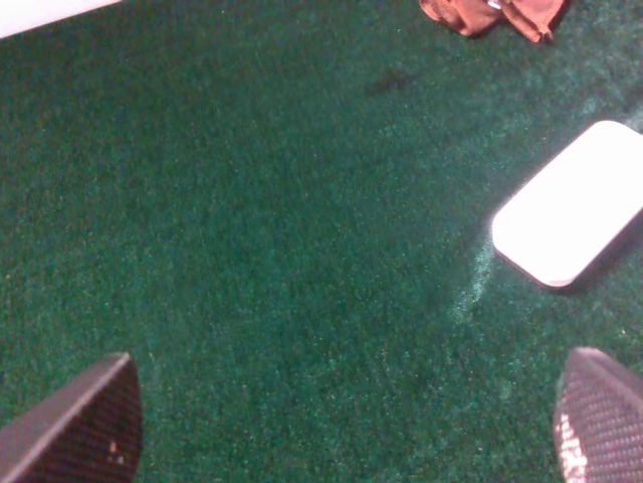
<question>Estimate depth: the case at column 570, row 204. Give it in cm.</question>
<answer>39.6 centimetres.</answer>
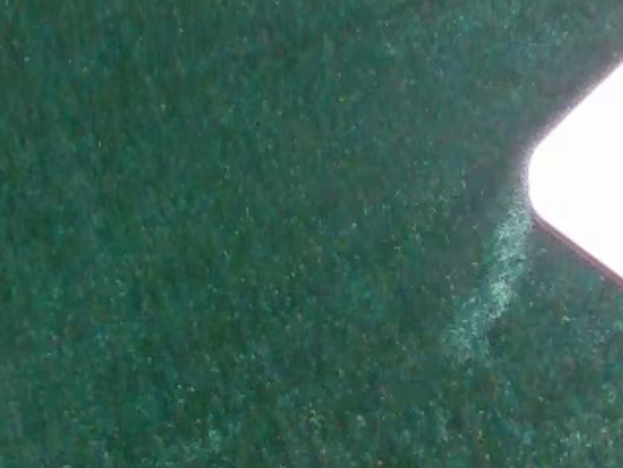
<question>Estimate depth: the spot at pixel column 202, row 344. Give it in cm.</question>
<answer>39.8 centimetres.</answer>
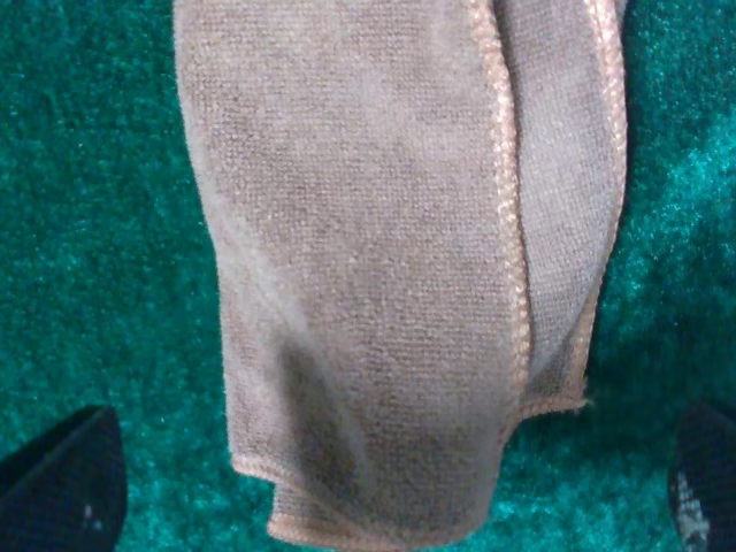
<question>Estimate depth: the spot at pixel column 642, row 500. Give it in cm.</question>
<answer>20.1 centimetres.</answer>
